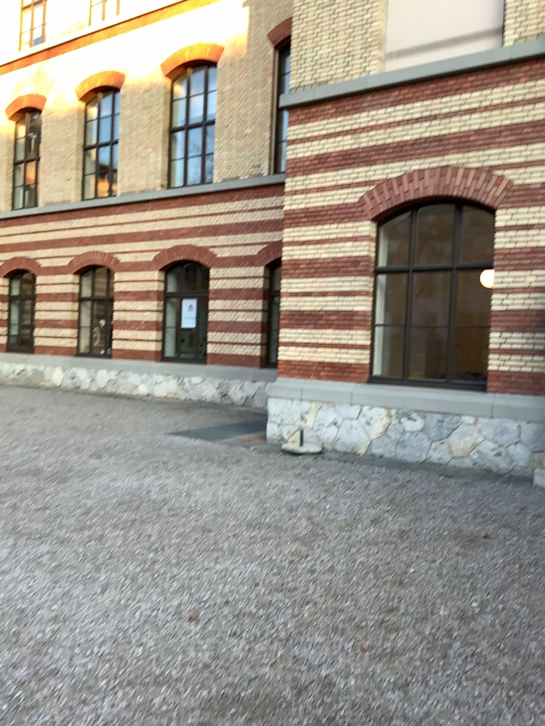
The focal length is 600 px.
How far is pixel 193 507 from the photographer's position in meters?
4.97

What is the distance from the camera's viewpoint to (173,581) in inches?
151

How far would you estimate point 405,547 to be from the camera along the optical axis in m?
4.43

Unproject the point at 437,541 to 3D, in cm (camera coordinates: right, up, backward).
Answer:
(124, -140, -452)

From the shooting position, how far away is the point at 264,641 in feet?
10.4

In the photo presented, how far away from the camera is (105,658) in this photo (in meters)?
2.98

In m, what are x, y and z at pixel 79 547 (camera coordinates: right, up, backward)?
(-1.34, -1.35, -4.21)

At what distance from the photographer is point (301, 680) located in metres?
2.84

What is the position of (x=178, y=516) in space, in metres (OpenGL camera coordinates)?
(-0.74, -1.29, -4.81)

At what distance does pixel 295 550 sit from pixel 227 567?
56 centimetres

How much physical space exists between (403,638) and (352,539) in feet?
4.37

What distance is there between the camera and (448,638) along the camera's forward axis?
3.24m

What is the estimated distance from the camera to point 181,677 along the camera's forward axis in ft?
9.29

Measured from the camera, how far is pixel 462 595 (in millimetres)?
3758
